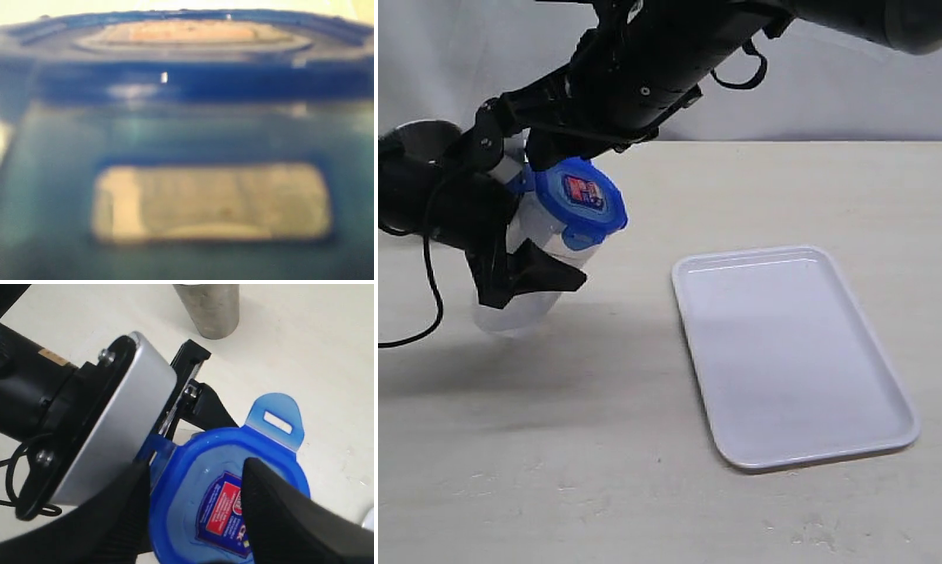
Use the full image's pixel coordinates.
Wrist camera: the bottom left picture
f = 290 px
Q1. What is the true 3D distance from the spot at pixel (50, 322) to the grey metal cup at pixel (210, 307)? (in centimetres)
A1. 29.6

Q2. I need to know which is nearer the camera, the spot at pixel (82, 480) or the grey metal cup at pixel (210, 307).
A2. spot at pixel (82, 480)

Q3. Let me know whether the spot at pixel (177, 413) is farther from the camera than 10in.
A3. no

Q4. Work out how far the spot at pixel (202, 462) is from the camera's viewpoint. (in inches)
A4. 5.4

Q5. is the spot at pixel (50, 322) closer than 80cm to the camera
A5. yes

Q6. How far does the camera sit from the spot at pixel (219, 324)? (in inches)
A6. 14.3

